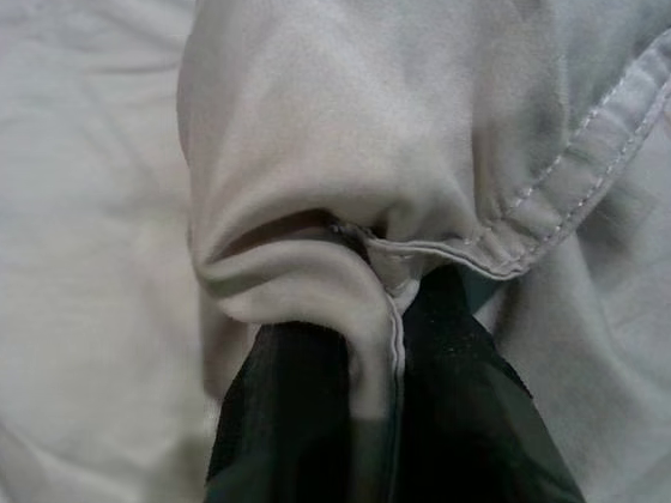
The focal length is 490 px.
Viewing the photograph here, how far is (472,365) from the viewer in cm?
6.1

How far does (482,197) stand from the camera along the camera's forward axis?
3.08 inches

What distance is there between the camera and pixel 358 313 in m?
0.063

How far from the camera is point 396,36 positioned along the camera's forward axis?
0.075m

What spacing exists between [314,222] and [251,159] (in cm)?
1.4

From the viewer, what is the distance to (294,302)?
6.7 cm

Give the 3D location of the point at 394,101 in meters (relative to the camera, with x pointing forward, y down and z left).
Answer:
(0.071, -0.022, -0.009)

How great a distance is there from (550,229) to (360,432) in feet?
0.154

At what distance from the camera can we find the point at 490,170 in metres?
0.077

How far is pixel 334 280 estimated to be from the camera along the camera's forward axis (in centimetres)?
6.5

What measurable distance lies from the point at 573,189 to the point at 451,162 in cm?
2.5

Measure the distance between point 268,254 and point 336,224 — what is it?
0.011 metres

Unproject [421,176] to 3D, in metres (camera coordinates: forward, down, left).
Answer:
(0.067, -0.010, -0.012)

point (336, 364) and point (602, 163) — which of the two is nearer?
point (336, 364)

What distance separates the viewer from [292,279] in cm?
6.8

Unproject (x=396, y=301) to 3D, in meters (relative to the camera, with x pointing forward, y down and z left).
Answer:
(0.068, 0.007, -0.008)

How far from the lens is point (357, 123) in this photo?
2.64 inches

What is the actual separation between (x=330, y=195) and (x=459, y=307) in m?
0.024

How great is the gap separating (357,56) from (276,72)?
1.2cm
